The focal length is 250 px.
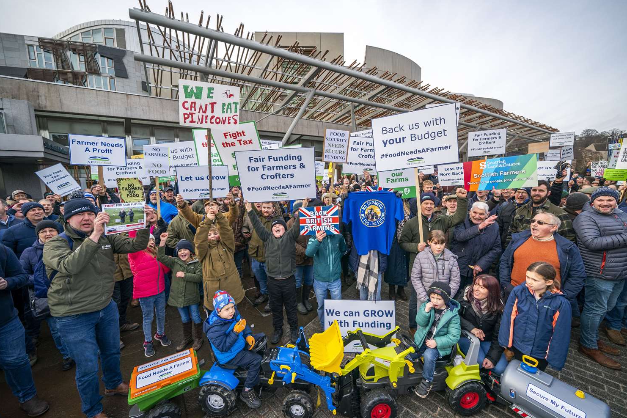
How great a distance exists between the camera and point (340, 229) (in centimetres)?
453

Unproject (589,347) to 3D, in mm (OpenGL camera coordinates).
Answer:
(3982, -2001, -3464)

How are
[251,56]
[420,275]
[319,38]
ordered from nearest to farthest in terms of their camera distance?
[420,275]
[251,56]
[319,38]

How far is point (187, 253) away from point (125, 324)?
6.90ft

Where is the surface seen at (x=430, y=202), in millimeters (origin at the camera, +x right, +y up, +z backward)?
(2050, 124, -4228)

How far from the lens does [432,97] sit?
11840mm

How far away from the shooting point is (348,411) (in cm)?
265

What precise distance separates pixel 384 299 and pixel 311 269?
5.90ft

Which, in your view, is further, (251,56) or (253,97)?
(253,97)

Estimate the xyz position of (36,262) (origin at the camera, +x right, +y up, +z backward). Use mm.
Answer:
(-3880, -755, -3598)

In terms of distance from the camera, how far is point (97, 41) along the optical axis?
25.2 meters

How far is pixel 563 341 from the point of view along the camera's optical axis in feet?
8.30

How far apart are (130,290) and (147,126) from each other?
50.0ft

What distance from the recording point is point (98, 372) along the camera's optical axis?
3.76m

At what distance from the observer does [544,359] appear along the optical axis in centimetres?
274

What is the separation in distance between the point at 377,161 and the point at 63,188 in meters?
8.13

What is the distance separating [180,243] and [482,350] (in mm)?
4419

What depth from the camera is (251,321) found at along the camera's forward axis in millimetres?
4638

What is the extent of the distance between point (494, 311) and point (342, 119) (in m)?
20.5

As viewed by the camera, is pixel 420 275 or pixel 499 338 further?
pixel 420 275

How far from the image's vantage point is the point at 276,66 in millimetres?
9634

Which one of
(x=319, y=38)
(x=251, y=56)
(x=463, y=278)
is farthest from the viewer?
(x=319, y=38)

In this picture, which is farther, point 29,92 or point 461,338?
point 29,92
